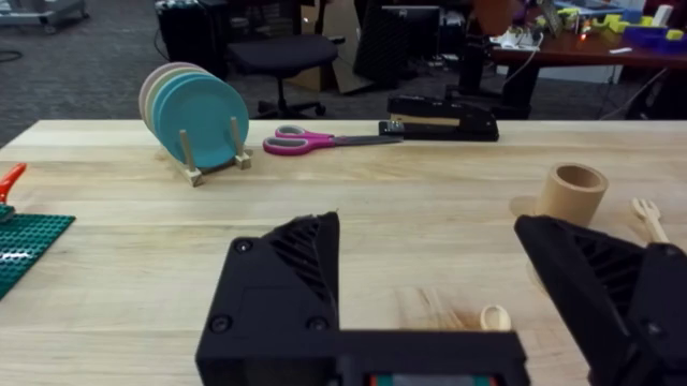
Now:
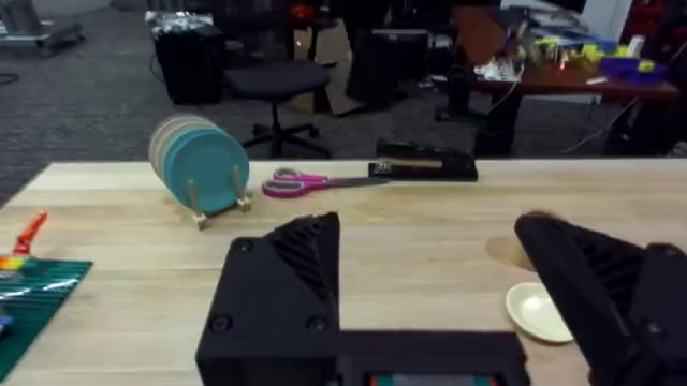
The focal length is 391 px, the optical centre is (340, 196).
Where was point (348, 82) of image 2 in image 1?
[356, 59]
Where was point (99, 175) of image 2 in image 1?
[88, 131]
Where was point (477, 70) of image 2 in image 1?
[493, 39]
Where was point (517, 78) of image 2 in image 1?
[536, 47]
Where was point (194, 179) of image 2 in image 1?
[187, 129]
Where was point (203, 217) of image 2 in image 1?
[197, 172]
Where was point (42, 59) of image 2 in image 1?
[46, 36]
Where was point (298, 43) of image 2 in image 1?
[306, 19]
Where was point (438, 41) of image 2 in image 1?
[449, 18]
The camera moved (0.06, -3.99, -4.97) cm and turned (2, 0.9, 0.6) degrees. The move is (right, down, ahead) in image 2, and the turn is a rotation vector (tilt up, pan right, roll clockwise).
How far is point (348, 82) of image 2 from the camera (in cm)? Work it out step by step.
Same point in image 1: (356, 59)
Lens distortion: small
Without the rotation = (356, 59) rotated by (-2, -0.9, -0.6) degrees = (348, 74)
Shift in y = 74 − 82 = -8 px, too small to triangulate
Estimated depth ≈ 291.7 cm
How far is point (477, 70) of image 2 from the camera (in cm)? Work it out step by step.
Same point in image 1: (493, 39)
Lens distortion: small
Without the rotation = (493, 39) rotated by (-2, -0.9, -0.6) degrees = (482, 54)
Shift in y = 54 − 70 = -16 px
Pixels from centre = 54 − 196 = -142 px
Depth = (focal length × move down − pixels from centre × move ahead) ÷ shift = (391 × (-3.99) − (-142) × (-4.97)) ÷ (-16) = (-1560.09 − 705.74) ÷ (-16) = -2265.83 ÷ (-16) = 141.6 cm
